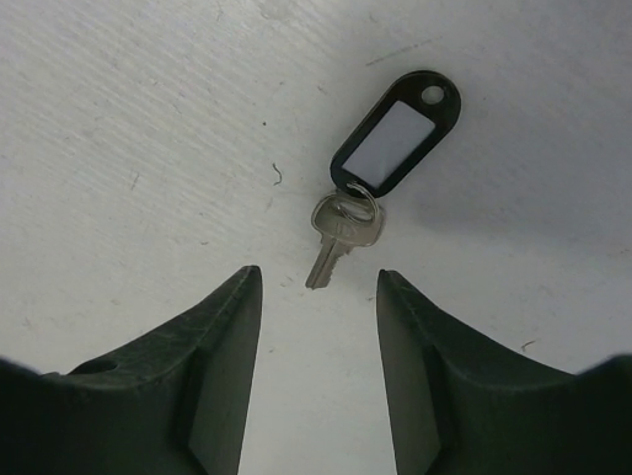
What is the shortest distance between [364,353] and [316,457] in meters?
0.131

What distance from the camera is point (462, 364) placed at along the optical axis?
7.3 centimetres

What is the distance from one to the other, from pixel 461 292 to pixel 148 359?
0.447 ft

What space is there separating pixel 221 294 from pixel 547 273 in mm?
117

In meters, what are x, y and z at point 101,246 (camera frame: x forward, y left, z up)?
(0.220, 0.097, -0.004)

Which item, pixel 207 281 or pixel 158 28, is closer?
pixel 158 28

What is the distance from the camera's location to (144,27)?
14.1 centimetres

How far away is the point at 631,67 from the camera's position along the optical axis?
0.382 feet

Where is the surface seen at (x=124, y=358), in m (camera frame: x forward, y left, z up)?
(0.078, 0.030, -0.019)

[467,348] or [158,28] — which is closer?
[467,348]

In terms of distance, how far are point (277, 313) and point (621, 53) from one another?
0.164m

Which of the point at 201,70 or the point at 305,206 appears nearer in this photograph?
the point at 201,70

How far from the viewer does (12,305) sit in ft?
0.914

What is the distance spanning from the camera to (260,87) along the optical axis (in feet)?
0.479

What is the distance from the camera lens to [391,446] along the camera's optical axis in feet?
0.941

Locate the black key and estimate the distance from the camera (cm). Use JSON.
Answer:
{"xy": [347, 222], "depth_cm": 17.3}

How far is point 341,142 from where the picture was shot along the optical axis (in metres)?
0.153

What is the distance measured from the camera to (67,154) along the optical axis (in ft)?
0.607
